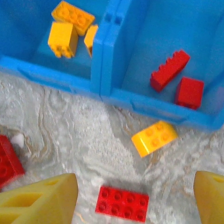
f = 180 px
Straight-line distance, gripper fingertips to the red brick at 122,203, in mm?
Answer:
156 mm
